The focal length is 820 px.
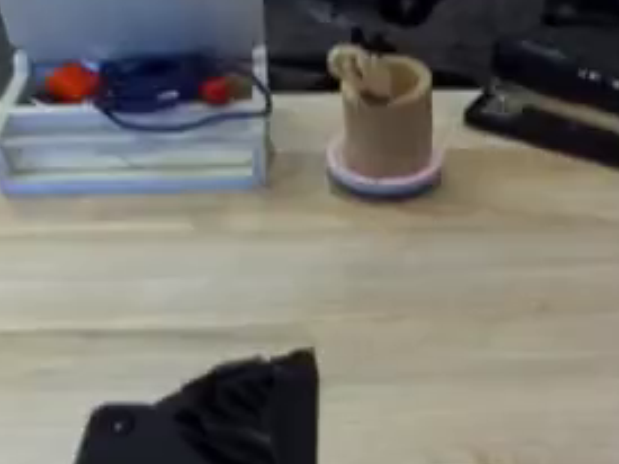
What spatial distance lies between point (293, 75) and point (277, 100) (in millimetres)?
1822

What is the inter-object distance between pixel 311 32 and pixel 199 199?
2.069 metres

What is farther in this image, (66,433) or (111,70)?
(111,70)

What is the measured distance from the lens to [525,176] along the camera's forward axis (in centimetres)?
57.3

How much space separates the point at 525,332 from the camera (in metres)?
0.450

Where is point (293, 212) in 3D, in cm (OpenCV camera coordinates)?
(-1.0, -1.2, 54.5)

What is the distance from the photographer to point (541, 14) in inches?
114.12

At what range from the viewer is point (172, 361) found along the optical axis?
1.442 ft

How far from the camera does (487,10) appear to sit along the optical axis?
2963 mm

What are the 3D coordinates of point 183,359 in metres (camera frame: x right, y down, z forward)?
(-0.068, 0.069, 0.441)

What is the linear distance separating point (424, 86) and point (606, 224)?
0.481 feet

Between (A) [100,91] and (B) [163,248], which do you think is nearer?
(B) [163,248]

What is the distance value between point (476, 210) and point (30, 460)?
31.4 centimetres

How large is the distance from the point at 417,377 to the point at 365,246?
0.113m

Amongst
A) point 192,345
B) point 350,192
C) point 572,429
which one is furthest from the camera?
point 350,192

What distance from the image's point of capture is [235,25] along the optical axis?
614 mm

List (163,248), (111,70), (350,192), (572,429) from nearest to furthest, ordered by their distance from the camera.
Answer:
(572,429)
(163,248)
(350,192)
(111,70)

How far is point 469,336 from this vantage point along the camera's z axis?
448 millimetres

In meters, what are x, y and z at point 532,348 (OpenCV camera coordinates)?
(0.121, 0.063, 0.441)

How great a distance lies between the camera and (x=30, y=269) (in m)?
0.504

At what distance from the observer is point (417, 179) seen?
54.5 cm

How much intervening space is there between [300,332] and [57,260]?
0.545 feet

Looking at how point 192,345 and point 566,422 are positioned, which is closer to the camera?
point 566,422
